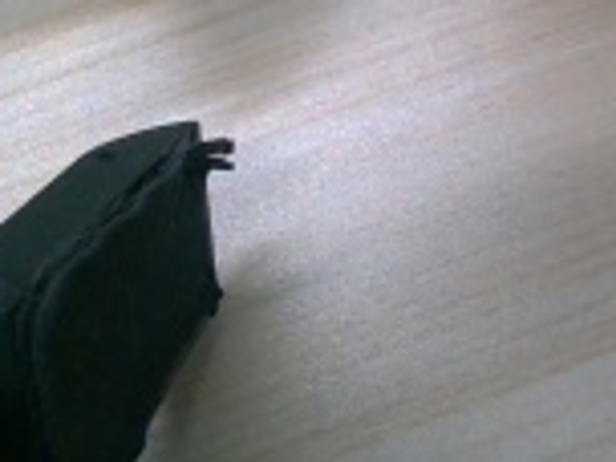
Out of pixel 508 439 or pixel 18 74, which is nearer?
pixel 508 439

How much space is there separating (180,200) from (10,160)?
0.044m

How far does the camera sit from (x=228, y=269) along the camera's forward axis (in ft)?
0.370

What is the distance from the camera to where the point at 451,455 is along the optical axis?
0.327 feet

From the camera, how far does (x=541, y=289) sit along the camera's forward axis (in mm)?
104

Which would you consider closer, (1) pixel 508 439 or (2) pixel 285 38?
(1) pixel 508 439

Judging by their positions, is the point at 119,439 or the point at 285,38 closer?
the point at 119,439

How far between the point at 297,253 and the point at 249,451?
0.077 ft

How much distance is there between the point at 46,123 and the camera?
12.5cm

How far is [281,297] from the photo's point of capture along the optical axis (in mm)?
110

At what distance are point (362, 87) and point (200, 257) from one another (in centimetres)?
3.8

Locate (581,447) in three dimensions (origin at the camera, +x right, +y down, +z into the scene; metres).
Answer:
(0.031, 0.024, 0.097)

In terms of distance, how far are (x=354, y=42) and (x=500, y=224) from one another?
3.4cm

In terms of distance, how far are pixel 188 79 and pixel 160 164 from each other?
0.128 ft

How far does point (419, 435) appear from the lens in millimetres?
101

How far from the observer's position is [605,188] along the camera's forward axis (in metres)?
0.107

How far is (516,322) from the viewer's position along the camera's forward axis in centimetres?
10.4

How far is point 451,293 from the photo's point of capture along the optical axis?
106mm

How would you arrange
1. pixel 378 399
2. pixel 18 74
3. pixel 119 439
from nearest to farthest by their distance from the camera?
pixel 119 439, pixel 378 399, pixel 18 74

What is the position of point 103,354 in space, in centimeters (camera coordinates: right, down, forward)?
(-1.6, 1.0, 7.6)

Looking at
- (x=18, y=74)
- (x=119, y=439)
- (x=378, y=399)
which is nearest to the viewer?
(x=119, y=439)

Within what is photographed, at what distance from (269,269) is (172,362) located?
25mm

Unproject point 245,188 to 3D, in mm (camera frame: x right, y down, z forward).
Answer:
(-8, -6, 116)
